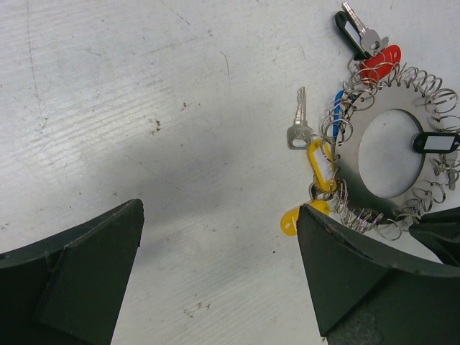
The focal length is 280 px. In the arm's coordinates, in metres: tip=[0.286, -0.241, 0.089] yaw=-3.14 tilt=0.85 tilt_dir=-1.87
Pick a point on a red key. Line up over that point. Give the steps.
Red key: pixel (390, 54)
Where the gripper would land: (192, 190)
Gap right in the picture ≈ 0.181 m
Gap up in the picture ≈ 0.121 m
Picture right, in the arm's axes = (cos(yaw), sin(yaw)) = (cos(-3.14), sin(-3.14)) = (-1.000, -0.002)
Picture up, in the arm's axes = (-sin(yaw), cos(yaw)) = (0.002, -1.000)
Move = gap right · picture right + gap up · picture up = 0.181 · (-1.000, -0.002) + 0.121 · (0.002, -1.000) = (-0.181, -0.121) m
New position = tip + move = (0.286, -0.241) + (-0.181, -0.121) = (0.105, -0.362) m
Distance to move = √((-0.181)² + (-0.121)²) = 0.218 m
Already lined up (within 0.02 m)? 0.218 ≥ 0.02, so no
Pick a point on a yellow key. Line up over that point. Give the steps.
Yellow key: pixel (288, 224)
Where the gripper would land: (192, 190)
Gap right in the picture ≈ 0.086 m
Gap up in the picture ≈ -0.034 m
Picture right, in the arm's axes = (cos(yaw), sin(yaw)) = (cos(-3.14), sin(-3.14)) = (-1.000, -0.002)
Picture up, in the arm's axes = (-sin(yaw), cos(yaw)) = (0.002, -1.000)
Move = gap right · picture right + gap up · picture up = 0.086 · (-1.000, -0.002) + (-0.034) · (0.002, -1.000) = (-0.086, 0.034) m
New position = tip + move = (0.286, -0.241) + (-0.086, 0.034) = (0.200, -0.207) m
Distance to move = √((-0.086)² + 0.034²) = 0.092 m
Already lined up (within 0.02 m)? 0.092 ≥ 0.02, so no
